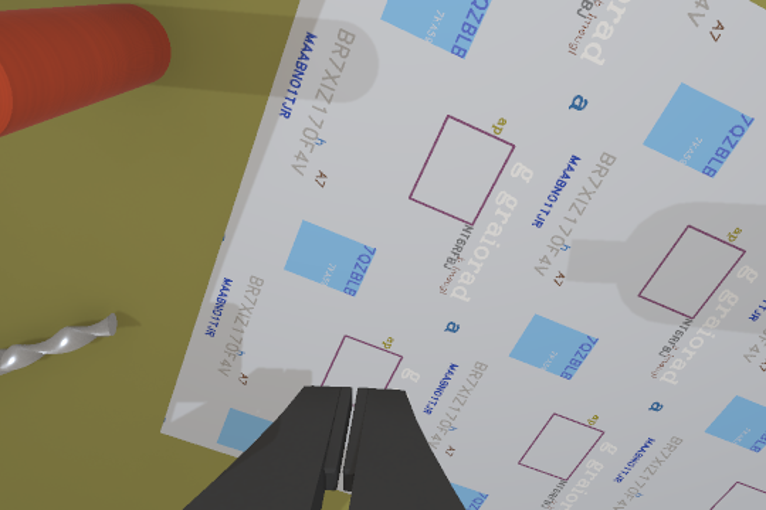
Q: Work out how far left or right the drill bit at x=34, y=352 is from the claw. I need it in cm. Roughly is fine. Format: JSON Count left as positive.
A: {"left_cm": 12}
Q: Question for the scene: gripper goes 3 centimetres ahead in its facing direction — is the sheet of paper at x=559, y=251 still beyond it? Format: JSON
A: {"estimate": true}
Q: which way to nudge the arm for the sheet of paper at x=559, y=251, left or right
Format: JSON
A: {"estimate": "right"}
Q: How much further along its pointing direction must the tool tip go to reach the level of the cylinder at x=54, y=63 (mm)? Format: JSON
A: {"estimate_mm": 25}
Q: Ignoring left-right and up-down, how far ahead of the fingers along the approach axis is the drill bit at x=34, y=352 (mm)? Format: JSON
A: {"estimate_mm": 71}
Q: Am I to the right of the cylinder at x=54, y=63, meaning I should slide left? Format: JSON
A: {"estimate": true}
